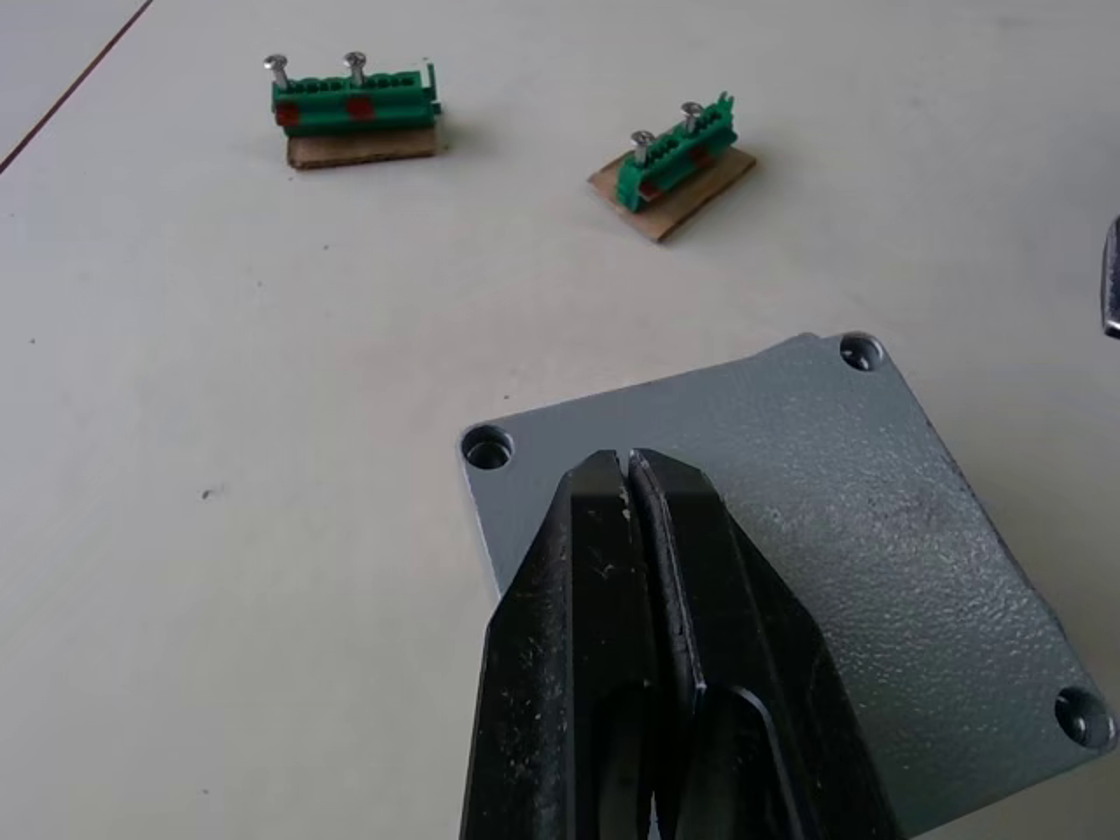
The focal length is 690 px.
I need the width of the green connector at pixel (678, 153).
1.4 cm
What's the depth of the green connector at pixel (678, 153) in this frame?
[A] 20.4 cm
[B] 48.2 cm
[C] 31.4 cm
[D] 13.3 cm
A
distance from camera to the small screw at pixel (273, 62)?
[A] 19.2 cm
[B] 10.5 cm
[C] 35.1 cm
A
